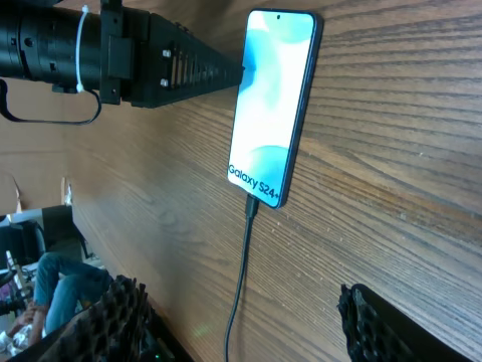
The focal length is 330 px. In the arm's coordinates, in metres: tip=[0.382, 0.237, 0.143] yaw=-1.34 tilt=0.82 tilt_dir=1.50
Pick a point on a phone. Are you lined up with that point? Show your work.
Phone: pixel (283, 35)
Spot straight below the gripper: (429, 201)
Offset right in the picture ≈ -0.113 m
Offset up in the picture ≈ 0.110 m
Picture right, in the arm's axes = (cos(yaw), sin(yaw)) = (cos(-1.34), sin(-1.34)) = (0.229, -0.973)
Picture up, in the arm's axes = (-sin(yaw), cos(yaw)) = (0.973, 0.229)
Move = offset right · picture right + offset up · picture up = -0.113 · (0.229, -0.973) + 0.110 · (0.973, 0.229) = (0.081, 0.135) m
New position = tip + move = (0.382, 0.237) + (0.081, 0.135) = (0.463, 0.372) m
Length of the move = √(0.081² + 0.135²) = 0.157 m
Lined up (within 0.02 m)? 0.157 ≥ 0.02, so no
